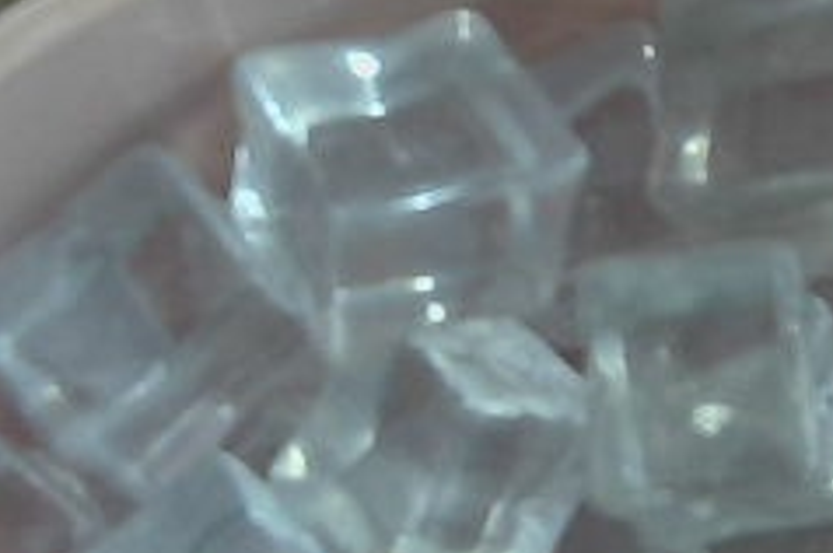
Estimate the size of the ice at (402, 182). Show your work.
Actual size ≈ 3.1 cm
Edges: (235, 216), (582, 146)
Apparent size = sqrt((582 - 235)^2 + (216 - 146)^2) = 354 px
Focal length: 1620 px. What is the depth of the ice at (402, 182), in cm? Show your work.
Depth = focal length * actual size / apparent size = 1620 * 3.1 / 354 = 14.2 cm
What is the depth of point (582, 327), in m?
0.152
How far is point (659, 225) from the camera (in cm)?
15.2
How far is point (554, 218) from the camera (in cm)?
14.7
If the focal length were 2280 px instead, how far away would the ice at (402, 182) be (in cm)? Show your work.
Depth = focal length * actual size / apparent size = 2280 * 3.1 / 354 = 20.0 cm
